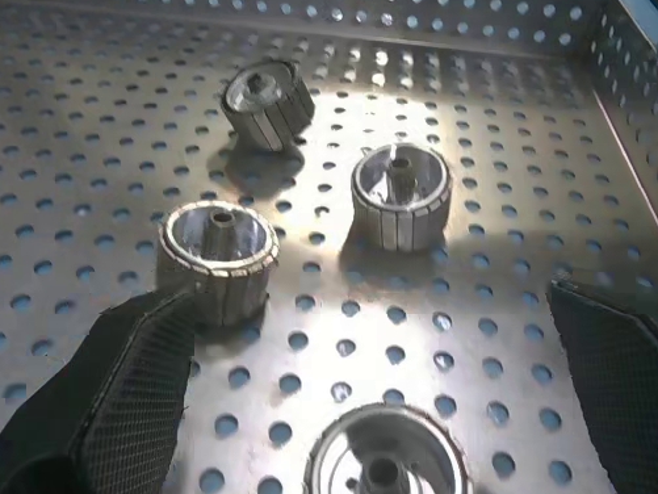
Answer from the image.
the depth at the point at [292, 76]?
Approximately 21.8 cm
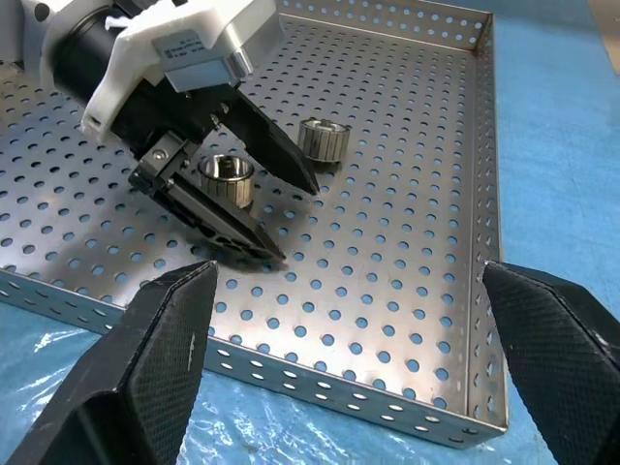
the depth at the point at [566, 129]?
Approximately 32.2 cm
